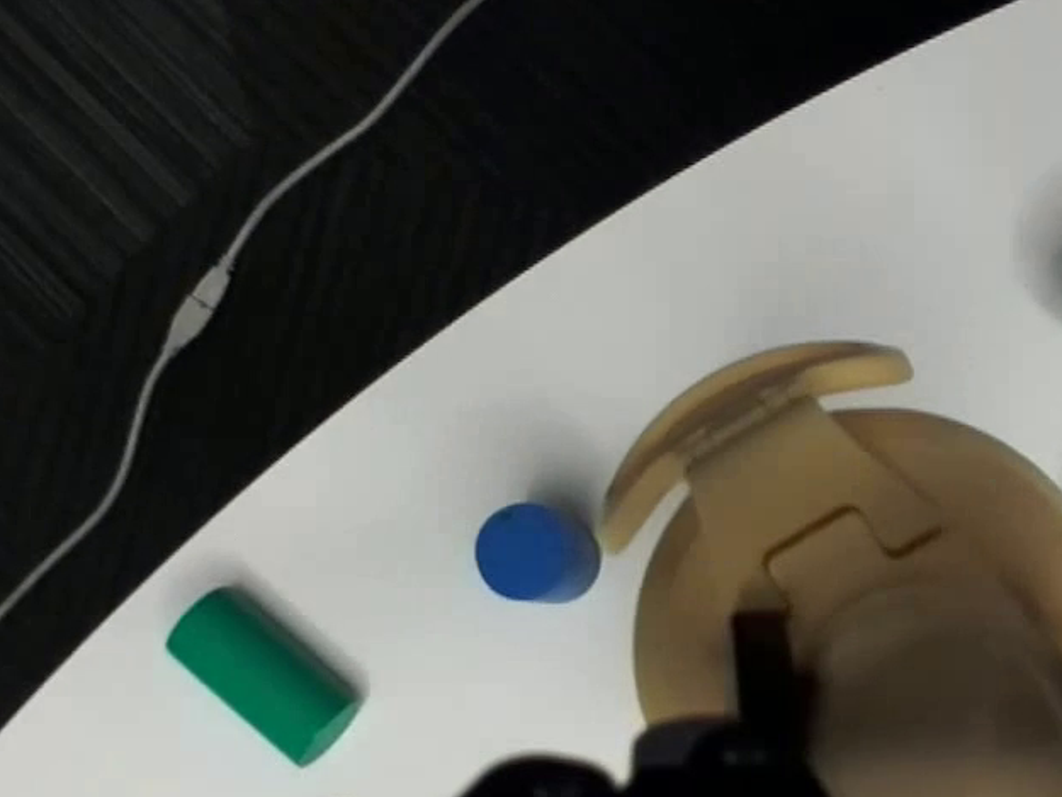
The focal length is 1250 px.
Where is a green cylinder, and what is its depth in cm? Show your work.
Position in the image: (231, 643)
Edges: (190, 607), (337, 738)
Apparent size = √((337 - 190)² + (738 - 607)²) = 197 px
True size ≈ 6.5 cm
Depth = focal length × true size / apparent size = 1250 × 6.5 / 197 = 41.2 cm
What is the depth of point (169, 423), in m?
1.261
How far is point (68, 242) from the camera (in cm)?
127.1
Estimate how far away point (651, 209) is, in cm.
43.1
